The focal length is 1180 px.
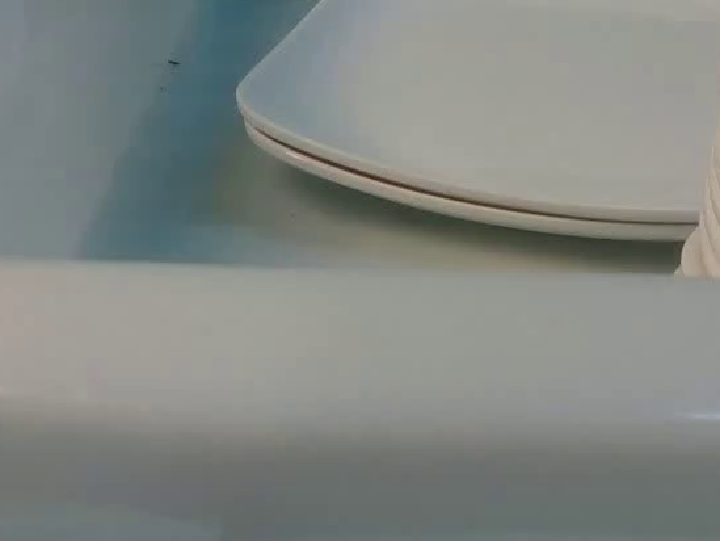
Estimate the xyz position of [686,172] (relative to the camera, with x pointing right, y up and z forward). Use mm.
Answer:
(118, 35, 425)

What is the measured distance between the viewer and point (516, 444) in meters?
0.122

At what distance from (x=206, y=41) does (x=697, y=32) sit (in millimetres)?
225

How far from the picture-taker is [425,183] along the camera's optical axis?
38.6 cm

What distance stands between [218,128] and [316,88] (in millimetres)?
56

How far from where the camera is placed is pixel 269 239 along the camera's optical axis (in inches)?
16.73

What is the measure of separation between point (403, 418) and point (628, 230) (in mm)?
260

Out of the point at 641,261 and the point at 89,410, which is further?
the point at 641,261

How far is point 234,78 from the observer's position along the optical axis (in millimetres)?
534

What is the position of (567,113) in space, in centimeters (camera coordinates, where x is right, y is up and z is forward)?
(8.1, 6.1, 46.1)

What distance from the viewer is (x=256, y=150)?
18.81 inches

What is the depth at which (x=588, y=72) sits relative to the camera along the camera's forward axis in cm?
48.6

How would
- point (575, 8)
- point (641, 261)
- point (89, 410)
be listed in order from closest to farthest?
1. point (89, 410)
2. point (641, 261)
3. point (575, 8)

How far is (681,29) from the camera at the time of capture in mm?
518

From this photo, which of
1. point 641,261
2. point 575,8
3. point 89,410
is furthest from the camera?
point 575,8

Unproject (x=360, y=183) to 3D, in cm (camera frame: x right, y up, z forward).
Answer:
(0.0, 2.9, 39.7)

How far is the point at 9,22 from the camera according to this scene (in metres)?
0.379

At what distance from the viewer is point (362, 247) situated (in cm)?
41.3

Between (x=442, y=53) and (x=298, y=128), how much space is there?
0.102 metres

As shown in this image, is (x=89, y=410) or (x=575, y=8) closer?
(x=89, y=410)

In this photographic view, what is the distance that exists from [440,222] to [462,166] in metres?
0.025

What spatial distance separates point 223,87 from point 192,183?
8.1cm
